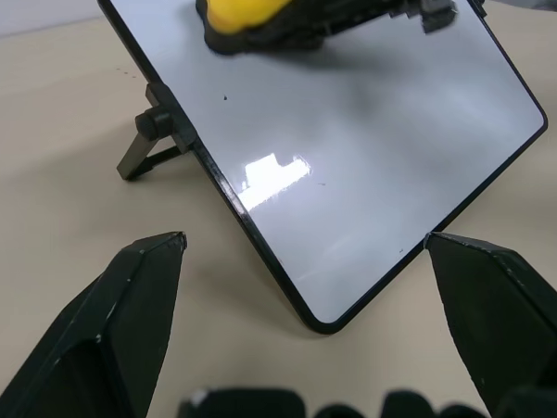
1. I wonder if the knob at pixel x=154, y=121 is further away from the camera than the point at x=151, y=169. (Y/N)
N.
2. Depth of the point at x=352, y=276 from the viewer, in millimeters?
Estimated at 179 millimeters.
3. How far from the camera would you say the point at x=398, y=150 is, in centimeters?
That's 21.8 centimeters.
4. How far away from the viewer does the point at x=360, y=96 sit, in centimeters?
Roughly 21.7 centimeters.
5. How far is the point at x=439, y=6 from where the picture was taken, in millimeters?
It's about 171 millimeters away.
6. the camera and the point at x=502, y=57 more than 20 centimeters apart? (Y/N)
Y.
